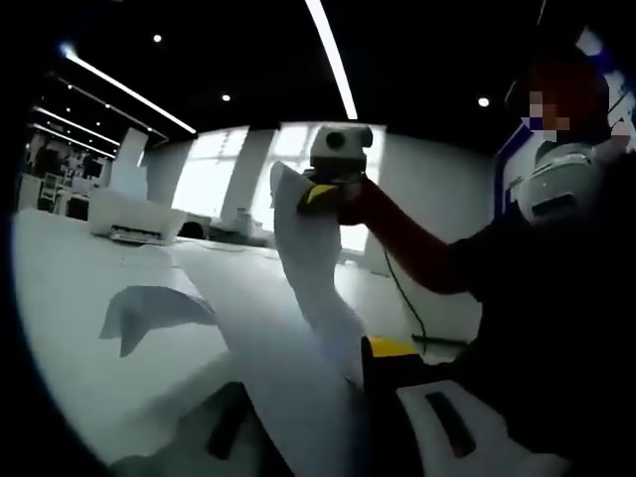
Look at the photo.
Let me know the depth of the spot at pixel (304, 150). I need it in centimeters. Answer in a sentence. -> The spot at pixel (304, 150) lies at roughly 289.4 cm from the camera.
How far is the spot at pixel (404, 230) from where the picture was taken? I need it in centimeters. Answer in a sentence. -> Measured from the camera, the spot at pixel (404, 230) is 34.9 cm away.
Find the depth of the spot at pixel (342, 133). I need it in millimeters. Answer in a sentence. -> Looking through the camera, the spot at pixel (342, 133) is about 284 mm away.
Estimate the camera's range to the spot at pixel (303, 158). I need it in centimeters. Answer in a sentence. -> From the viewpoint of this photo, the spot at pixel (303, 158) is 287.3 cm away.
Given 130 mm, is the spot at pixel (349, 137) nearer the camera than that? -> no
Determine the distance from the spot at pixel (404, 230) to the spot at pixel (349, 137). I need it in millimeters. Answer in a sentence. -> The spot at pixel (404, 230) and the spot at pixel (349, 137) are 180 mm apart.
